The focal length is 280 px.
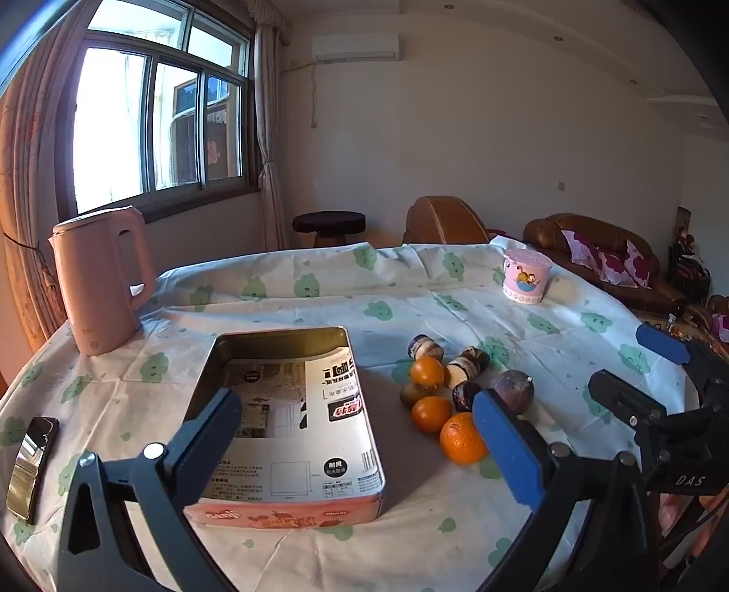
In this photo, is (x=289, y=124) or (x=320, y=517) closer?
(x=320, y=517)

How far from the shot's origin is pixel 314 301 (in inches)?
17.50

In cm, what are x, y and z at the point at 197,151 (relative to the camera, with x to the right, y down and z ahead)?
(-105.4, -105.9, 139.4)

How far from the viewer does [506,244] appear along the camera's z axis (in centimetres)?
58.1

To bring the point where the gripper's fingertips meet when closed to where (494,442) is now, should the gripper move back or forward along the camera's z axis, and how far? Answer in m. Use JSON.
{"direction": "back", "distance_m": 0.046}

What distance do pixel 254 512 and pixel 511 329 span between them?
0.397 metres

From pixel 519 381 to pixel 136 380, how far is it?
429 millimetres

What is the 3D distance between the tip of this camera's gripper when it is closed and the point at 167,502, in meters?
0.099

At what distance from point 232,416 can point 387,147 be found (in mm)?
2570

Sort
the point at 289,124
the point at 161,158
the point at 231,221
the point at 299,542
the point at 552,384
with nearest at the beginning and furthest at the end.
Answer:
1. the point at 299,542
2. the point at 552,384
3. the point at 161,158
4. the point at 231,221
5. the point at 289,124

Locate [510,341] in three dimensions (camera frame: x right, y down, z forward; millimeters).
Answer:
(213, 42, 344)

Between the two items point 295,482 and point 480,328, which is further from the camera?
point 480,328

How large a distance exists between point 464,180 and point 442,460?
2564 mm

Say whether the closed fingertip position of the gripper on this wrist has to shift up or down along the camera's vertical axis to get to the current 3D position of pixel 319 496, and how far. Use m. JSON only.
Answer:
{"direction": "down", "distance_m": 0.102}

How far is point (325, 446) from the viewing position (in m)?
0.214

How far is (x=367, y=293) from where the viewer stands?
0.479 meters

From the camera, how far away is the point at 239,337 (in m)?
0.300

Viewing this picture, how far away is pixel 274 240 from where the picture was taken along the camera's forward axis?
7.517 ft

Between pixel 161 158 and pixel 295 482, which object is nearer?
pixel 295 482

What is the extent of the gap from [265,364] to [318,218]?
78.40 inches

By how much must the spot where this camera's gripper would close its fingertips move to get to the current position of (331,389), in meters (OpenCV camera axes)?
(-0.026, 0.044, 0.145)

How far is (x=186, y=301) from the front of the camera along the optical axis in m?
0.414

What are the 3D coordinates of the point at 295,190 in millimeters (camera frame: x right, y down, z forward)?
(-579, -1151, 2419)

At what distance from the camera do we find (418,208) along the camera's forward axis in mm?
1710

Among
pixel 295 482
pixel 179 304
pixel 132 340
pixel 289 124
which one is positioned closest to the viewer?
pixel 295 482

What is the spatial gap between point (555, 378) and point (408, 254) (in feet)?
1.144

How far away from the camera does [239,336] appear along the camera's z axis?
0.299m
